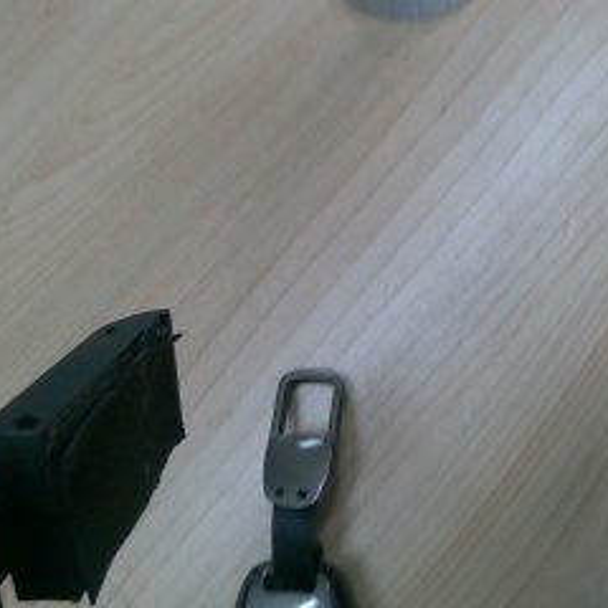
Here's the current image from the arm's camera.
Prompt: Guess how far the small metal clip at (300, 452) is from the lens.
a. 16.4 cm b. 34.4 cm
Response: a.

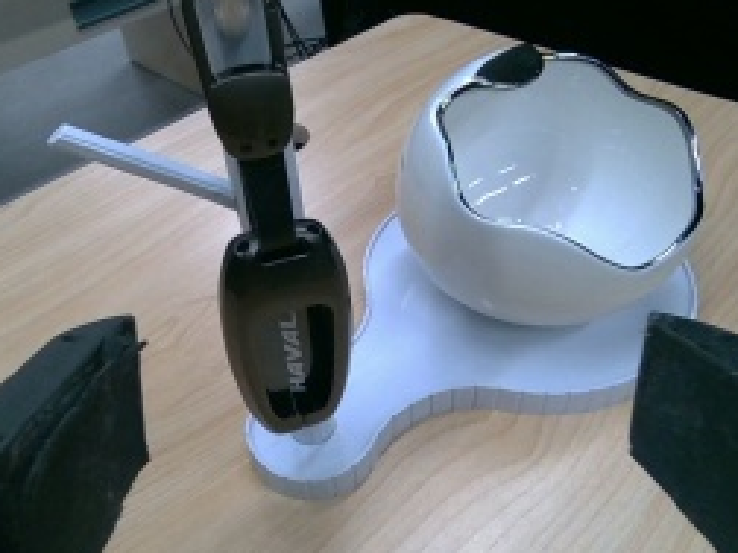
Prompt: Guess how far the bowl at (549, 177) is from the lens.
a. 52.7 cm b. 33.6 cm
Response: b.

